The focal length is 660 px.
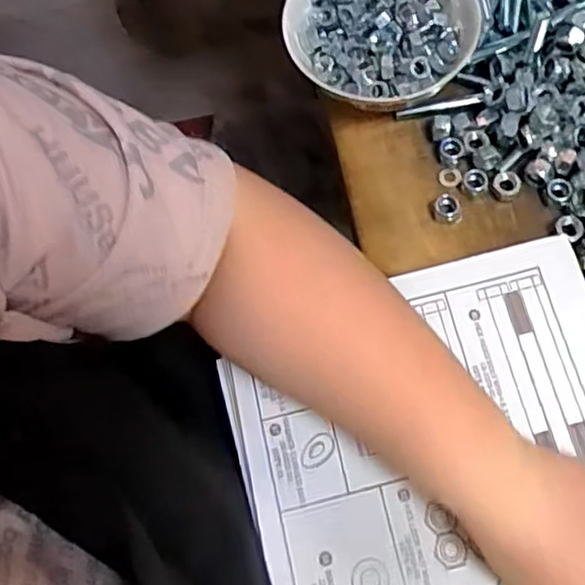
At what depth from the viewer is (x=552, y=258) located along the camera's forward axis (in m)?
0.404

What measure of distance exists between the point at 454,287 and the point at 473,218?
0.217 feet

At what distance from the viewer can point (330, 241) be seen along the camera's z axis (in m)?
0.317

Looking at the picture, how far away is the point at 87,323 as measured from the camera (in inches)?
10.74

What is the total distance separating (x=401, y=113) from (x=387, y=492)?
0.263m

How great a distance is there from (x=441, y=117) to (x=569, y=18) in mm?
106

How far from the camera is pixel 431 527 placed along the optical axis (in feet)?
1.201

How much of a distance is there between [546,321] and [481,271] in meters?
0.050

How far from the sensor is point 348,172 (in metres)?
0.470

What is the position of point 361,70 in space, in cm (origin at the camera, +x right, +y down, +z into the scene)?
(4.6, -14.9, 43.5)

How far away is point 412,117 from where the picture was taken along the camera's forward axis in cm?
47.5

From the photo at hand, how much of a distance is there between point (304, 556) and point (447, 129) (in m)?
0.293

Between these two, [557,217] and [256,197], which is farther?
[557,217]

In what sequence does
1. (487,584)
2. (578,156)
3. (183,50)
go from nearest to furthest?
(487,584) < (578,156) < (183,50)

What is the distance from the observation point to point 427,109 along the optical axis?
0.470 m

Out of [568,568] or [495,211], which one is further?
[495,211]

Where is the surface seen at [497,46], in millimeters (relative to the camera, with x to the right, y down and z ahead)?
(148, -178, 459)

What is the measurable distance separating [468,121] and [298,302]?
228 mm

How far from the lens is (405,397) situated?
312mm

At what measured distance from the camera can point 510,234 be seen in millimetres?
435

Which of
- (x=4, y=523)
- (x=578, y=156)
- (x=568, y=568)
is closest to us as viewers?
(x=4, y=523)

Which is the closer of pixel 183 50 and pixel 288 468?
pixel 288 468

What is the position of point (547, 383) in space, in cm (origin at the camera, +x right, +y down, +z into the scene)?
(15.2, 5.4, 38.6)
